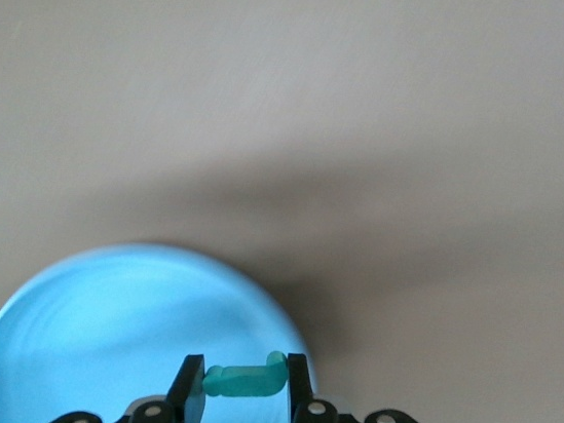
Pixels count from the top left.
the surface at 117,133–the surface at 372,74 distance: 0.142 m.
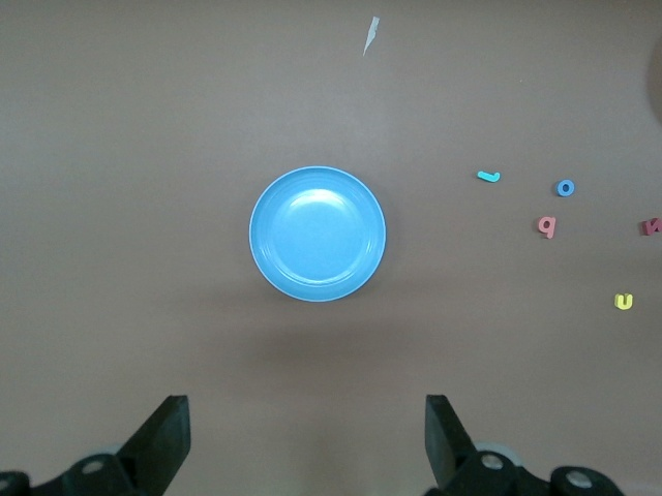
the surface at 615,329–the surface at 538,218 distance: 0.228 m.
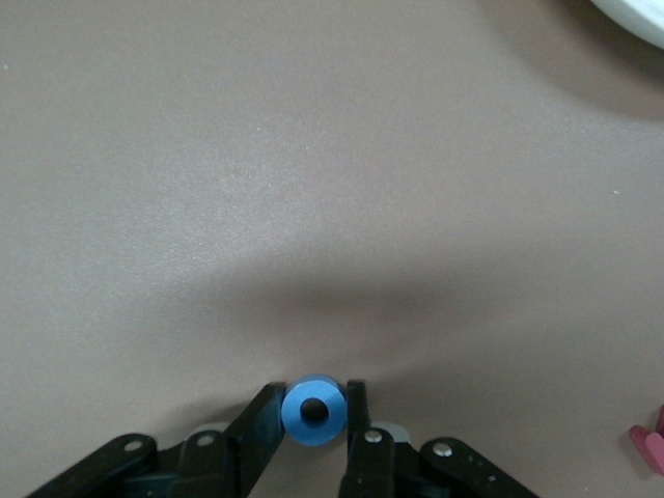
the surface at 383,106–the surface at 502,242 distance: 0.075 m.
